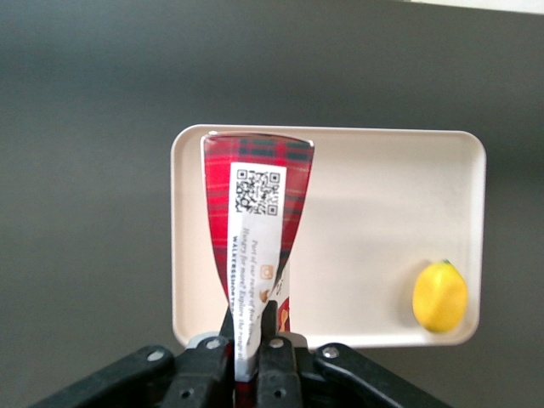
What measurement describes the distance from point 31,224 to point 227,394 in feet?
1.242

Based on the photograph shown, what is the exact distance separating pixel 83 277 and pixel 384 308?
0.366 m

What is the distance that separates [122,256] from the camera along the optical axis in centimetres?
38.8

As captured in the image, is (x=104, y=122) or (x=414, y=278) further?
(x=414, y=278)

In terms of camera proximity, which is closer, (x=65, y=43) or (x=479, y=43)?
(x=65, y=43)

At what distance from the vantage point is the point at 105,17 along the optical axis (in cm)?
37.3

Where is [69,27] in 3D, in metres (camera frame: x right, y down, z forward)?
(-0.232, -0.205, 0.371)

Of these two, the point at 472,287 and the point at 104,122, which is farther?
the point at 472,287

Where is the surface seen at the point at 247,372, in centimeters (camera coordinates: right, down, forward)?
(-0.9, 5.7, 11.5)

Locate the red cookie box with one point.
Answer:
(255, 229)

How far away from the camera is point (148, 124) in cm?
38.2

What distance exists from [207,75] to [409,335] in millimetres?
403

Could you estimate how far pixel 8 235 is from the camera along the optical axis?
0.377 m

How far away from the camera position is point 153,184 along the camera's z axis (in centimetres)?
38.6

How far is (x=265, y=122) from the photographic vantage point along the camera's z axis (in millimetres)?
391

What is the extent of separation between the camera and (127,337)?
0.393 m

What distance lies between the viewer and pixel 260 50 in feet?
1.267

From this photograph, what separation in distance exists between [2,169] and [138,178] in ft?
0.500
